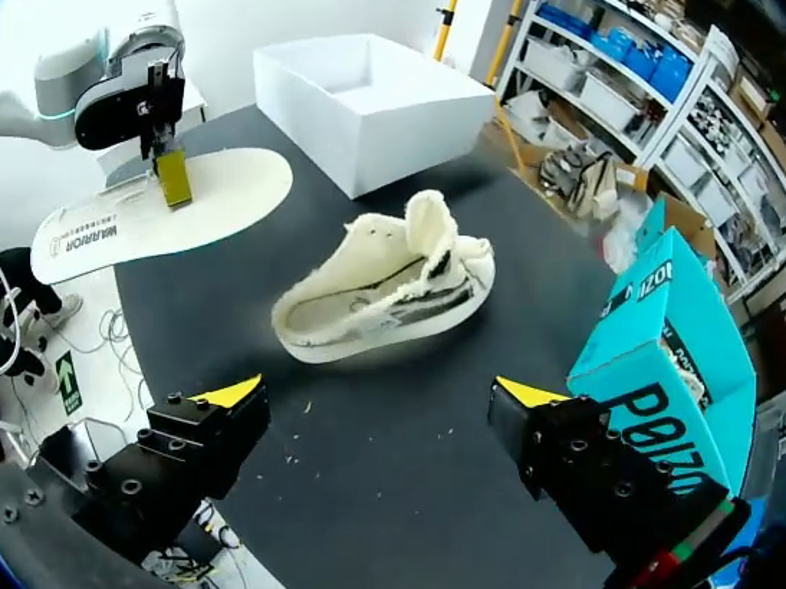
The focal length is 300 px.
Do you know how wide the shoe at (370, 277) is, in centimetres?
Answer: 13.6
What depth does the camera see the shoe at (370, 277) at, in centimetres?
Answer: 33.3
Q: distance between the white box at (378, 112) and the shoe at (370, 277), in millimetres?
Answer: 198
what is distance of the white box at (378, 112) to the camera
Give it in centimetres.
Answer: 32.4
